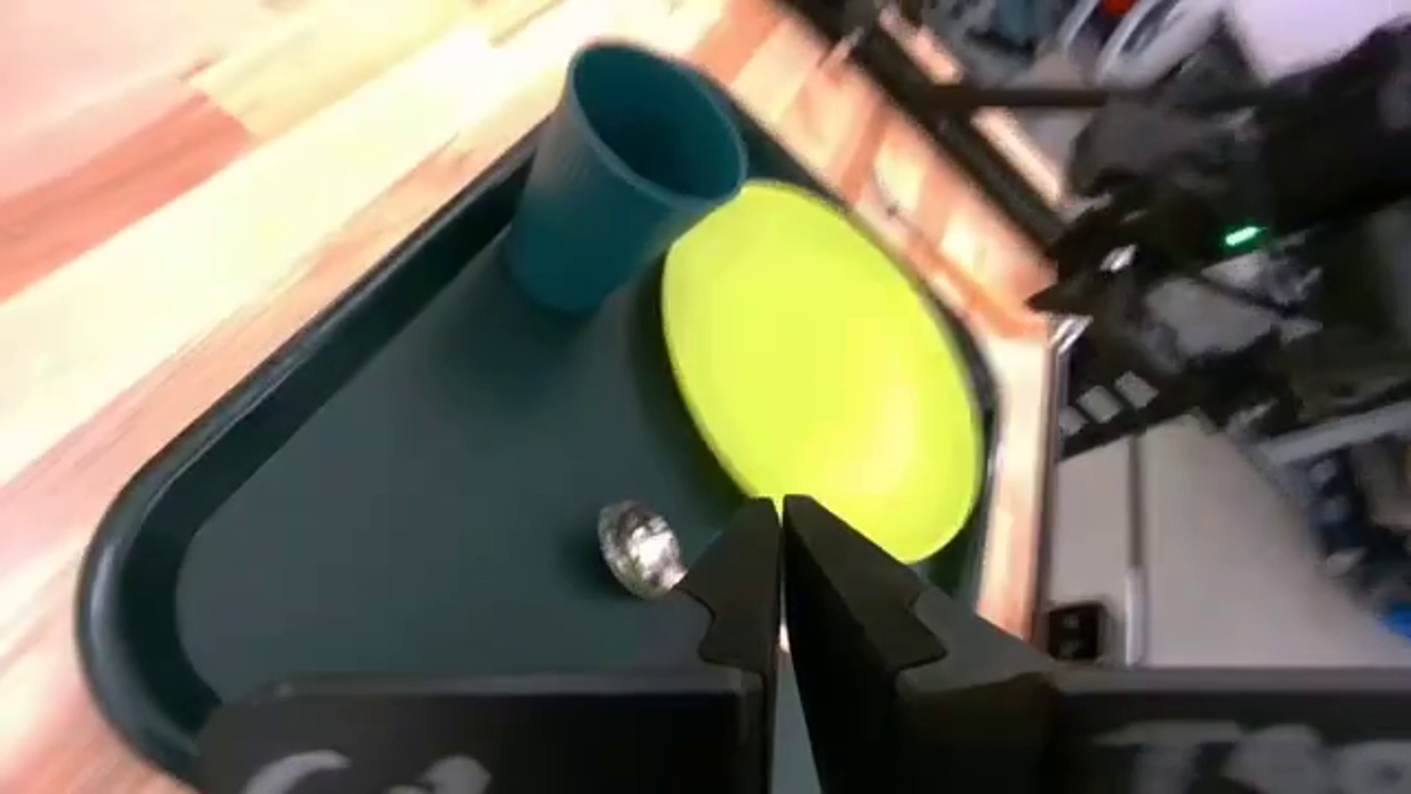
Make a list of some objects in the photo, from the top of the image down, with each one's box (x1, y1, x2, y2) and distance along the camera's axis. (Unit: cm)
teal plastic cup: [505, 44, 747, 313], 32.5 cm
dark green tray: [77, 137, 741, 781], 27.8 cm
yellow-green plate: [661, 181, 983, 562], 43.8 cm

